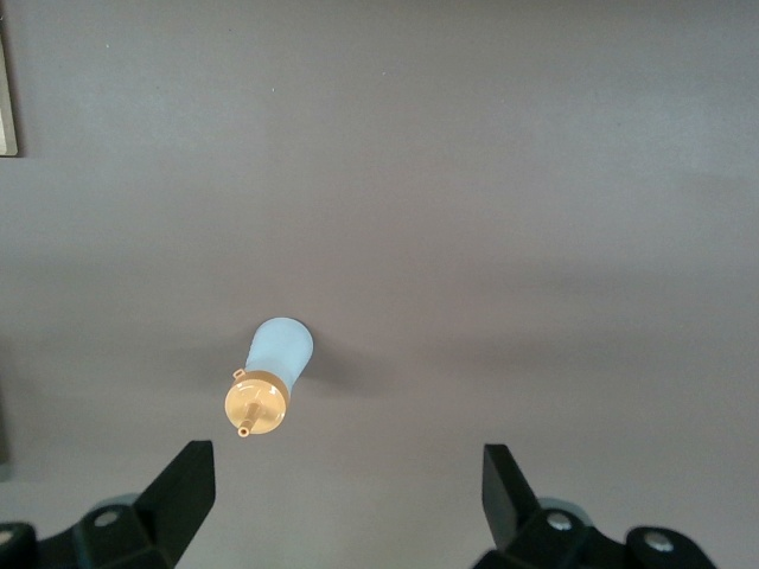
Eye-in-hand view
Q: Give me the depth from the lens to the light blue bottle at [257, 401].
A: Close to 39.5 centimetres.
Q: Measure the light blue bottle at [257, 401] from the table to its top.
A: Its top is 18.3 centimetres up.
